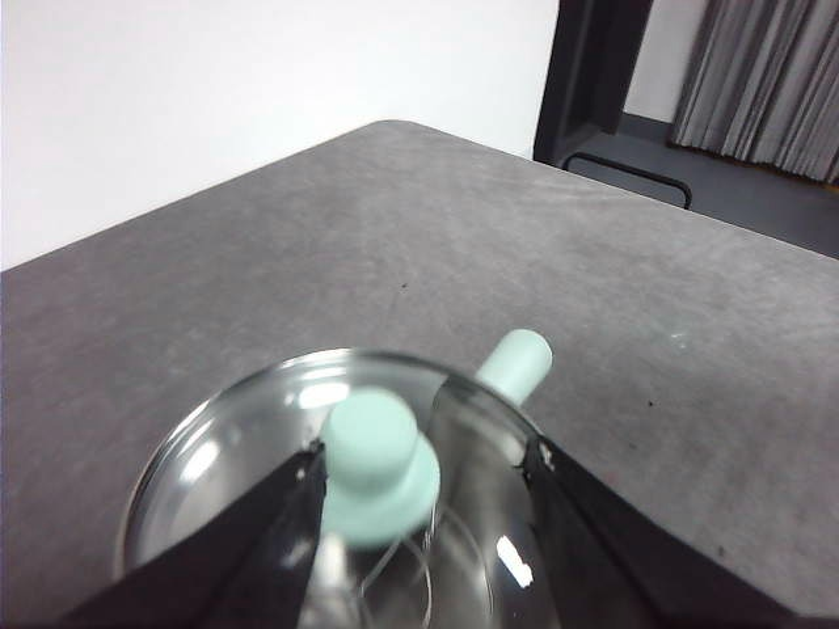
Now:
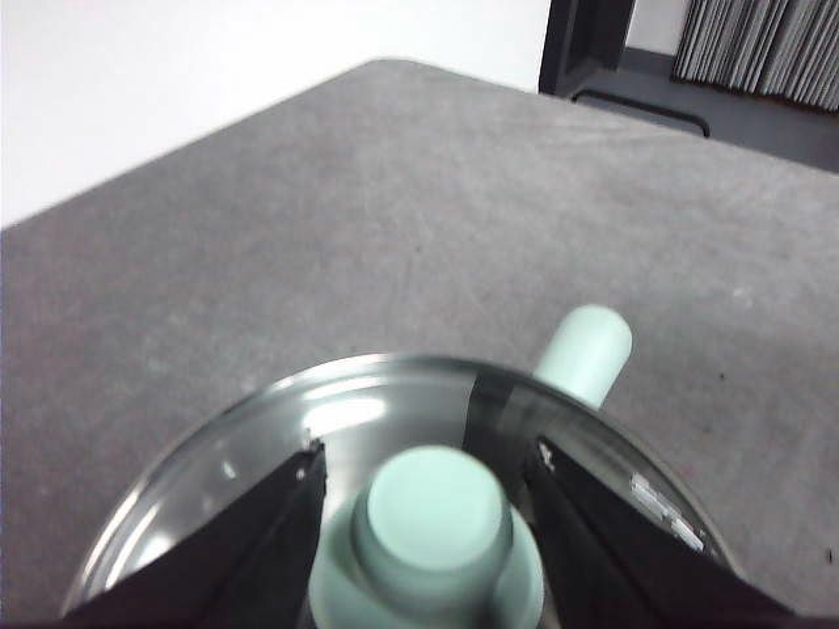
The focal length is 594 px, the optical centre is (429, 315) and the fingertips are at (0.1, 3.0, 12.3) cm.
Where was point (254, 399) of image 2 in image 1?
[257, 376]
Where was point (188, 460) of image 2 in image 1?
[203, 418]
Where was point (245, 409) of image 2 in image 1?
[250, 383]
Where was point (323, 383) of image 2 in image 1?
[313, 372]
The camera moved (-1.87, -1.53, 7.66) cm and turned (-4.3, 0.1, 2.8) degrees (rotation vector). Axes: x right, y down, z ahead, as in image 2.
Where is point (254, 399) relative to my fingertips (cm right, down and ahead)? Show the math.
In image 1: (257, 376)
Lens distortion: small
Without the rotation = (257, 376) rotated by (4.3, -0.1, -2.8) degrees = (259, 340)
Disparity in y = 340 - 399 = -59 px
Pixels from centre = 340 - 315 = 25 px
Depth = (focal length * move down - pixels from centre * move ahead) / disparity = (594 * (-1.53) - 25 * 7.66) / (-59) = (-908.82 - 191.5) / (-59) = -1100.32 / (-59) = 18.6 cm
Right of the camera = (x - centre x) * depth / focal length = (254 - 429) * 18.6 / 594 = -5.5 cm
Down from the camera = (y - centre y) * depth / focal length = (399 - 315) * 18.6 / 594 = 2.6 cm
From the fingertips = (right, down, depth) - fingertips = (-5.5, 2.6, 18.6) - (0.1, 3.0, 12.3) = (-5.6, -0.4, 6.3) cm
Between the fingers? no
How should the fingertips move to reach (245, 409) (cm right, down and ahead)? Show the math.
In image 1: (250, 383)
Lens distortion: small
Without the rotation = (250, 383) rotated by (4.3, -0.1, -2.8) degrees = (252, 347)
Disparity in y = 347 - 409 = -62 px
Pixels from centre = 347 - 315 = 32 px
Depth = (focal length * move down - pixels from centre * move ahead) / disparity = (594 * (-1.53) - 32 * 7.66) / (-62) = (-908.82 - 245.12) / (-62) = -1153.94 / (-62) = 18.6 cm
Right of the camera = (x - centre x) * depth / focal length = (245 - 429) * 18.6 / 594 = -5.8 cm
Down from the camera = (y - centre y) * depth / focal length = (409 - 315) * 18.6 / 594 = 2.9 cm
From the fingertips = (right, down, depth) - fingertips = (-5.8, 2.9, 18.6) - (0.1, 3.0, 12.3) = (-5.9, -0.1, 6.3) cm
Between the fingers? no
